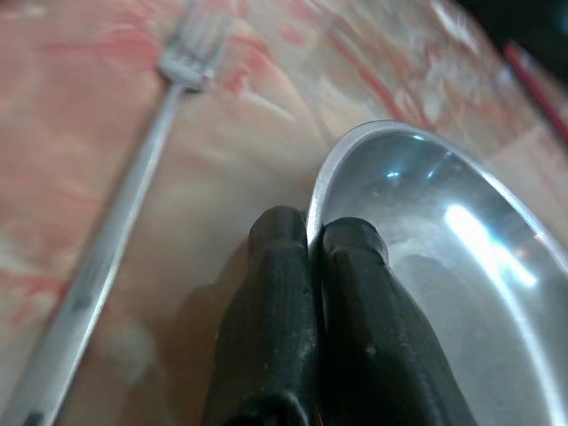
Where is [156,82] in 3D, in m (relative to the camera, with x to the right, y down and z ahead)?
(-0.055, -0.056, 0.151)

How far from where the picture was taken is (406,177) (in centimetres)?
18.3

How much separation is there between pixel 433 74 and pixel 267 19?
0.231m

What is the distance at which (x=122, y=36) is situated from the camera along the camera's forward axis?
15.5cm

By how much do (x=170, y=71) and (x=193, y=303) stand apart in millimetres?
104

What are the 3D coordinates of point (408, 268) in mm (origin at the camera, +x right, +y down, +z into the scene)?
(58, 26, 175)

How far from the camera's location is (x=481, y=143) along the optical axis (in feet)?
1.173

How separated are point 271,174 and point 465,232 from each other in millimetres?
115

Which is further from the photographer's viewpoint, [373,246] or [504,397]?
[504,397]

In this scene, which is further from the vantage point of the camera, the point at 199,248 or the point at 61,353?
the point at 199,248

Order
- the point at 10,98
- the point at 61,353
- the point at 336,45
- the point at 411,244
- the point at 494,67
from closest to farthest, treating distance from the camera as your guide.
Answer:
the point at 61,353 → the point at 10,98 → the point at 411,244 → the point at 336,45 → the point at 494,67

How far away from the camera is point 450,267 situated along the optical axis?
0.191 metres

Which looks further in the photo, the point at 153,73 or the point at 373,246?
the point at 153,73

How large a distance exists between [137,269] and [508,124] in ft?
1.680

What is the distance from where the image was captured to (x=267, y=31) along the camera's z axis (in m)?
0.233

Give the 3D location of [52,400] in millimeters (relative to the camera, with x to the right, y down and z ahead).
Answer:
(-52, 41, 80)

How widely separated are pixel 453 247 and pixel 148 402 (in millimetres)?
166

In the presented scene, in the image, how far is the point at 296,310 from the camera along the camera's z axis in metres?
0.062

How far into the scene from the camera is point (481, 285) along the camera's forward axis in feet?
0.631

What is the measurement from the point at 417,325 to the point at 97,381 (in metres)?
0.075

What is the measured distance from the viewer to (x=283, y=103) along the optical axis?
0.197 m

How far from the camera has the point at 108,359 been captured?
90 millimetres

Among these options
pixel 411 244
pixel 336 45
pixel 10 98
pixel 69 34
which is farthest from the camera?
pixel 336 45
